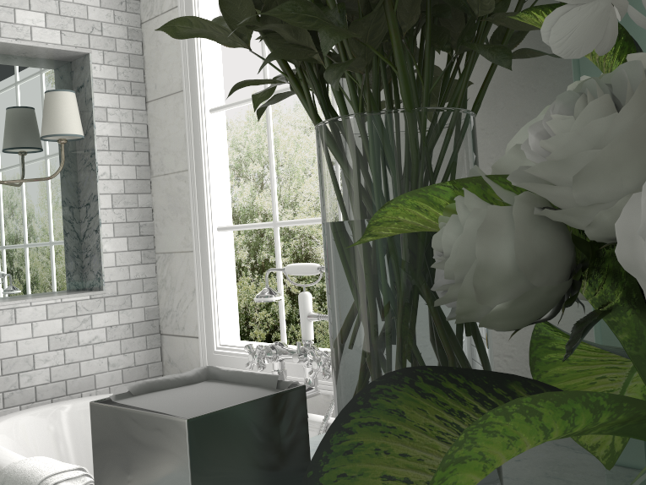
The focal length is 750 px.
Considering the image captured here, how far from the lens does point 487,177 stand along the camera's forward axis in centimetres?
39

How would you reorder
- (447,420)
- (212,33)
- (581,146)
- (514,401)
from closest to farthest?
(514,401)
(581,146)
(447,420)
(212,33)

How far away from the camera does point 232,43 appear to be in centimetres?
61

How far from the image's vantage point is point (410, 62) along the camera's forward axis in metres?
0.56

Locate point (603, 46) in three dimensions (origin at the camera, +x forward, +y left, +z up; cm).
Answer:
(33, -13, 9)

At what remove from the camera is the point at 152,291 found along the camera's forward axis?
360cm

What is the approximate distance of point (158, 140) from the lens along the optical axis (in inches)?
139

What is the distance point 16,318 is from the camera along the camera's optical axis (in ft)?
10.3

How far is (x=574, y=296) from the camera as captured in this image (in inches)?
14.6

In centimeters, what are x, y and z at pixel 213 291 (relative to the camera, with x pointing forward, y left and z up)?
(327, 48, -21)

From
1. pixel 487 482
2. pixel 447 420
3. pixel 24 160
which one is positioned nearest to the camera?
pixel 447 420

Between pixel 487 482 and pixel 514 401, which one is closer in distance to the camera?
pixel 514 401

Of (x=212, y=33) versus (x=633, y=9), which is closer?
(x=633, y=9)

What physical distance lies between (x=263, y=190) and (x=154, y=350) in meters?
7.56

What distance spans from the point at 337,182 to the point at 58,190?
10.4ft

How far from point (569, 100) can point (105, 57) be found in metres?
3.40

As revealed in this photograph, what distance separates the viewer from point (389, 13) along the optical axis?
19.6 inches

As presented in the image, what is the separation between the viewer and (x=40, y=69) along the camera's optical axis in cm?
344

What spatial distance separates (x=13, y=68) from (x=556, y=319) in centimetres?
318

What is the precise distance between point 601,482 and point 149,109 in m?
3.26

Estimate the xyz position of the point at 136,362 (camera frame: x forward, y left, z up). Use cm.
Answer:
(352, 87, -56)

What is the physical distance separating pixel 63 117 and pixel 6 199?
465 millimetres
